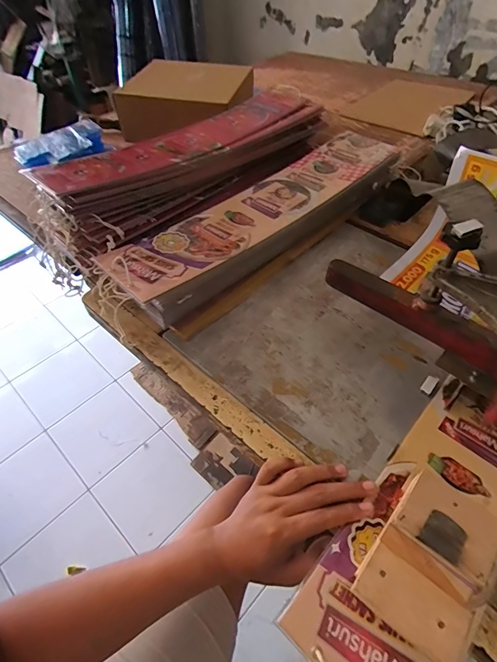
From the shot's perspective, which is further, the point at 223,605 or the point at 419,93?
the point at 419,93

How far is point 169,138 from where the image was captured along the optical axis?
677 mm

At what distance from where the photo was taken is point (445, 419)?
42.7 centimetres

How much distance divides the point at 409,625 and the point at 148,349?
1.284ft

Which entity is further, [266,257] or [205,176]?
[205,176]

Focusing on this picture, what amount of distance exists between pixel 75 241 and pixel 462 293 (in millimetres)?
510

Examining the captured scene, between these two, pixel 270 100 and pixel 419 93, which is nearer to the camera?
pixel 270 100

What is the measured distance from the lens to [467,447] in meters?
0.406

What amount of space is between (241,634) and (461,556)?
982 millimetres

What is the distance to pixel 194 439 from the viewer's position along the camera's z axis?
1372mm

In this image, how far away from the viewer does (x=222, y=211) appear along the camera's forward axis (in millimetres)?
610

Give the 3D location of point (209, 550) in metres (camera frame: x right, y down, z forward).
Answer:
(-0.041, 0.233, 0.396)

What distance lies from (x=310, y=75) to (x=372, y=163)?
2.485 ft

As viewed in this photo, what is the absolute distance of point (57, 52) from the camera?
219.1cm

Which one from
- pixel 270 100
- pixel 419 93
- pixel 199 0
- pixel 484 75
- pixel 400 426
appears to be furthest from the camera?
pixel 199 0

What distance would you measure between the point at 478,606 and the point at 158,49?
7.734 ft

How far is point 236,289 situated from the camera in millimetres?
553

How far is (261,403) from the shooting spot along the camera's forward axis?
444mm

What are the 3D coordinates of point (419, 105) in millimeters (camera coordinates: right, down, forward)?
(476, -626, 1036)

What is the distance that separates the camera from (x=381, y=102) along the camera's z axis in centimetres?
106.0

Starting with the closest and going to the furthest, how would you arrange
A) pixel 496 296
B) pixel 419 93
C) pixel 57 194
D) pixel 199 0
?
1. pixel 496 296
2. pixel 57 194
3. pixel 419 93
4. pixel 199 0

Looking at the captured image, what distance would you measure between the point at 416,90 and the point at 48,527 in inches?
68.82

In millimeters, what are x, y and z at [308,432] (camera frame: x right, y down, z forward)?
(67, 113, 417)
